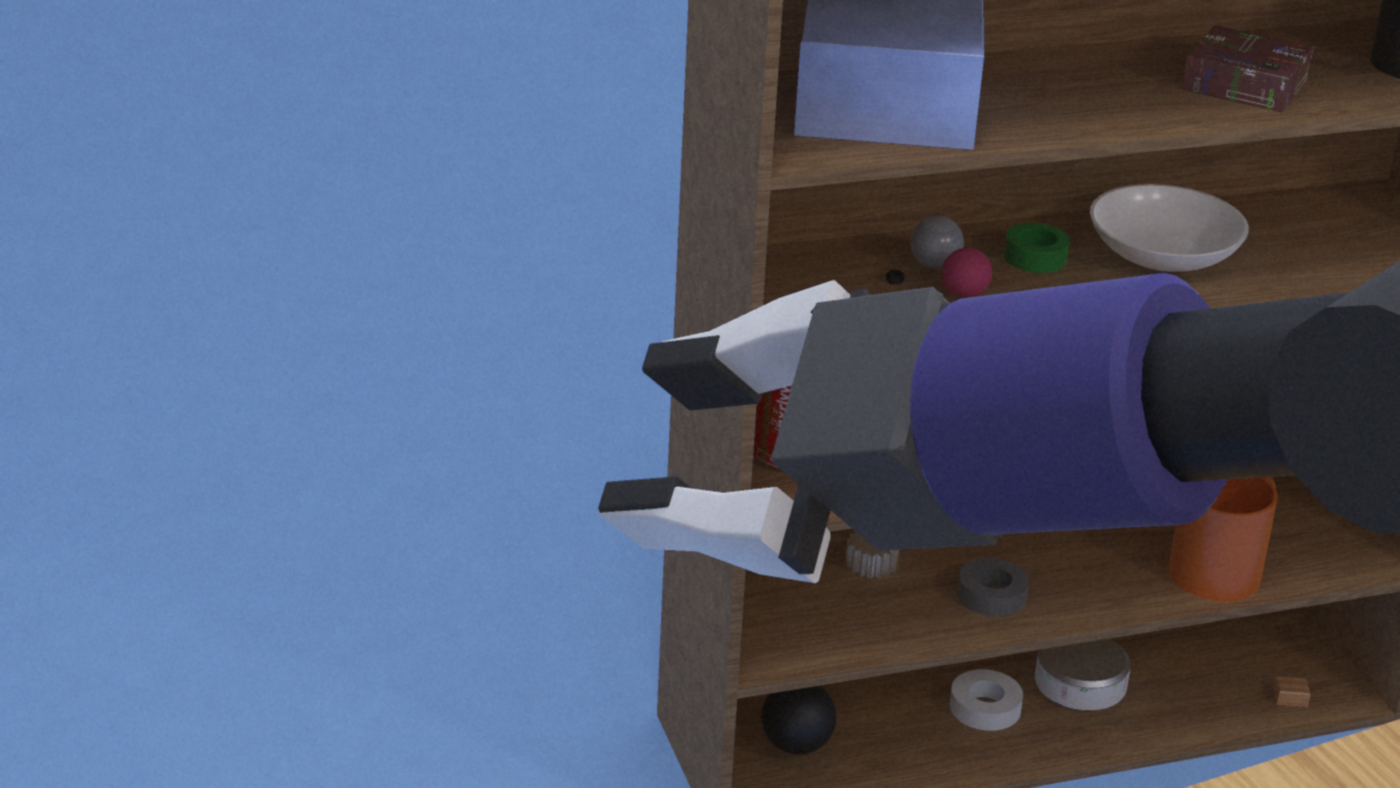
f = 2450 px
1. Quick sanity check: the spot at pixel (1347, 344) more than 3 feet out from the camera? (Y/N)
N.
2. Which is the more distant of the spot at pixel (661, 25) and the spot at pixel (909, 370)?
spot at pixel (661, 25)
3. When you look at this picture and think about how far things are from the camera, which would you say is nearer, the spot at pixel (535, 561) or the spot at pixel (1178, 74)?
spot at pixel (1178, 74)
4. Judging from the image, how far is the spot at pixel (1178, 74) from the spot at pixel (535, 561) (feet)?
2.7
